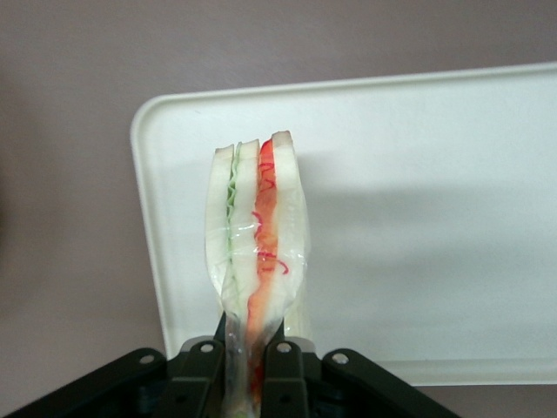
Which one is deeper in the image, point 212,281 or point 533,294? point 533,294
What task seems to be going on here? The gripper seems to be picking up a wrapped item from the tray or placing it there.
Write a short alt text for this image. A gripper holds a plastic-wrapped sandwich over a white tray on a grayish-brown surface.
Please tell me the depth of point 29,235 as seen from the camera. 311 mm
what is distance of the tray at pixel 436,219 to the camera 281 mm
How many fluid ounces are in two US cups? 16 fluid ounces
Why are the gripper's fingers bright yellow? They aren't yellow; they're black.
